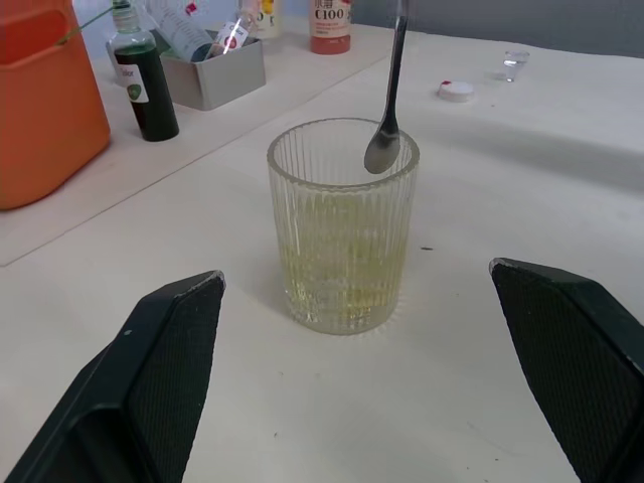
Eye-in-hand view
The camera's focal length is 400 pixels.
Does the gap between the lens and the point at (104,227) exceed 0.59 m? no
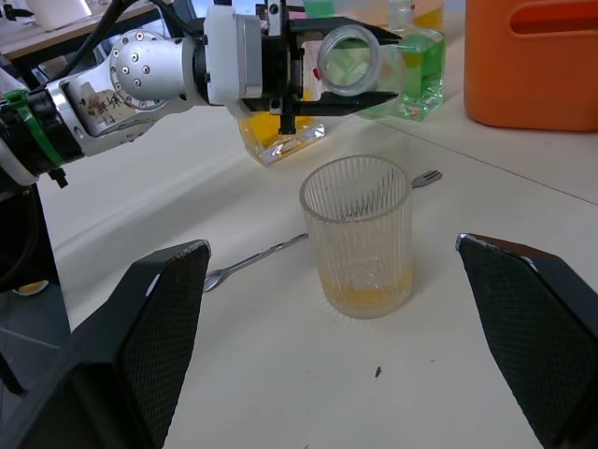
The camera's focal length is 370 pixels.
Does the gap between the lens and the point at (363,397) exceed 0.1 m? yes
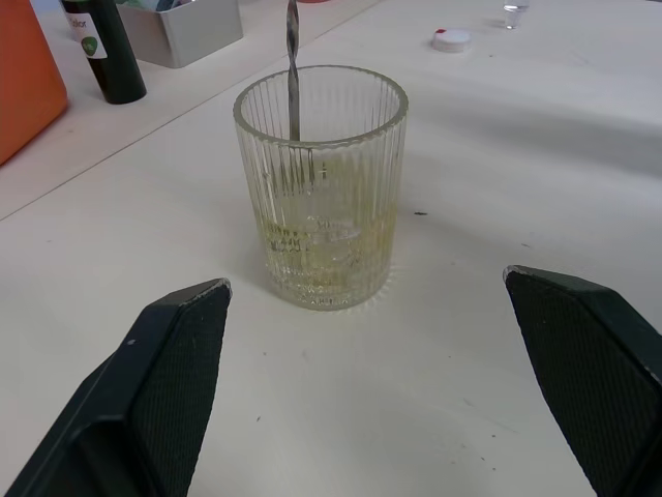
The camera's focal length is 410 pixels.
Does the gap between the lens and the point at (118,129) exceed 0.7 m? no
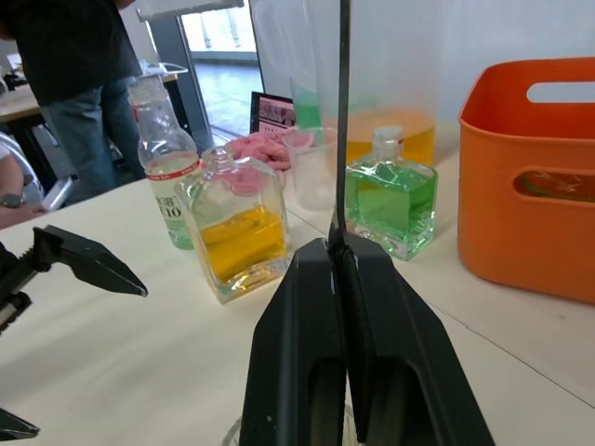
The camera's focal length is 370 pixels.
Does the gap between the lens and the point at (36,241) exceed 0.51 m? no
